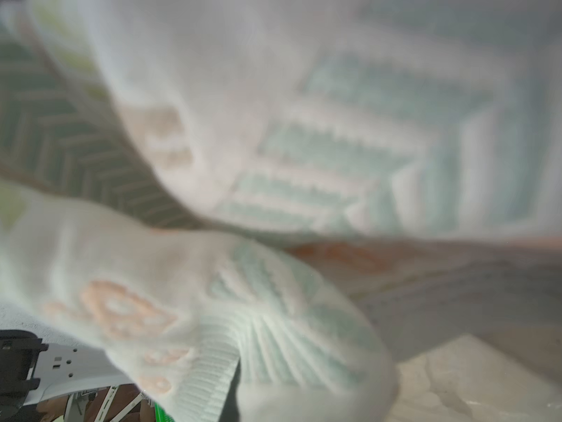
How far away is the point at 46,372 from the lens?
0.296 m

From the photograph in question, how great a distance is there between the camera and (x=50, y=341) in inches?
12.03

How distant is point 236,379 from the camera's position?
73mm

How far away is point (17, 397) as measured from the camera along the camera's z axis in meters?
0.270

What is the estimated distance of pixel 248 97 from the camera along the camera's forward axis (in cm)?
4.7

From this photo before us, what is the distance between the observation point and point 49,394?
0.299 m

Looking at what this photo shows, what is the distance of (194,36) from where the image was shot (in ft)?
0.148

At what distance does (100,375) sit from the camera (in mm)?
340

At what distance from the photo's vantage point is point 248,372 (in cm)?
7.1
